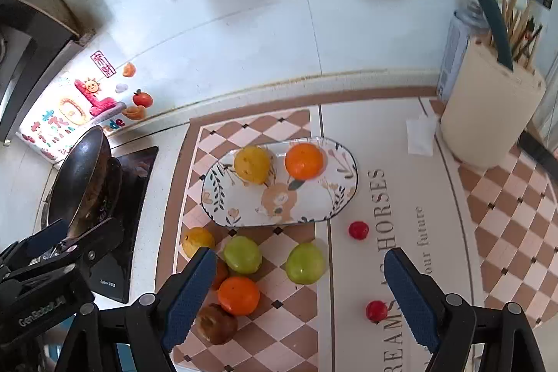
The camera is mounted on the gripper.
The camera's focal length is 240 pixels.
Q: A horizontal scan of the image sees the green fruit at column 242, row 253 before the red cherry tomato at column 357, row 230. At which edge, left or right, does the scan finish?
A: right
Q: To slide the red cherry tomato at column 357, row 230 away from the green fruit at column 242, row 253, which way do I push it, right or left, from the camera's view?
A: right
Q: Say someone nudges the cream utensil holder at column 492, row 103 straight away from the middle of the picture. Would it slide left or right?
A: right
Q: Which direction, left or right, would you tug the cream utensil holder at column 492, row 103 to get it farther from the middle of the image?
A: right
